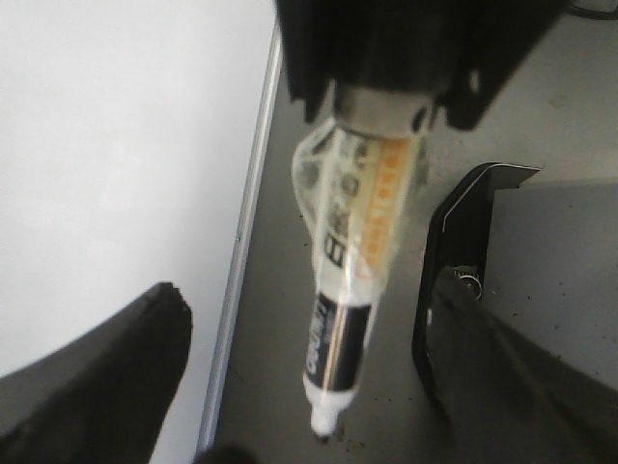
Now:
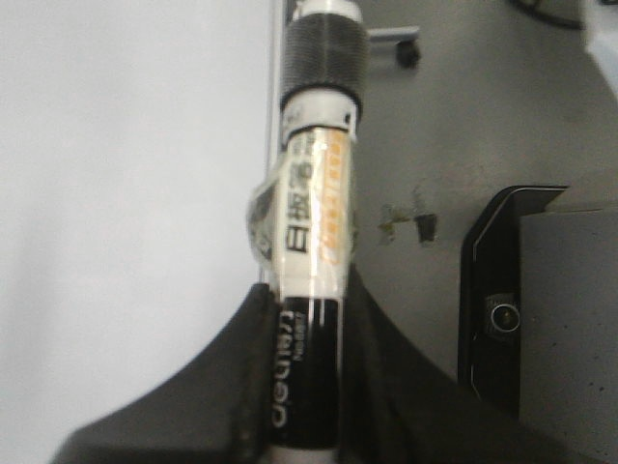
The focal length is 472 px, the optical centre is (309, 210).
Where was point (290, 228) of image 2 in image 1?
moved
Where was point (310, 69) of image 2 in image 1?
moved
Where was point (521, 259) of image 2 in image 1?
[491, 232]
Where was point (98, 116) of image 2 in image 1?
out of view
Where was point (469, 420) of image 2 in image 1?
on the gripper
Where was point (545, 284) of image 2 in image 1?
[513, 256]
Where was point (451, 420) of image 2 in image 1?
on the gripper
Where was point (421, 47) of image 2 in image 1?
hidden
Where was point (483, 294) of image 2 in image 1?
[447, 265]
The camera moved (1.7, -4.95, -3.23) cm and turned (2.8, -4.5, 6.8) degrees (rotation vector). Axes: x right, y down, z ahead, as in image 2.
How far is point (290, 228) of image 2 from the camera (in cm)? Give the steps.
In image 1: it moved, so can't triangulate
Depth ≈ 11.2 cm
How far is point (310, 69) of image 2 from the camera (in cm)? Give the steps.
In image 1: it moved, so can't triangulate
Depth ≈ 12.3 cm
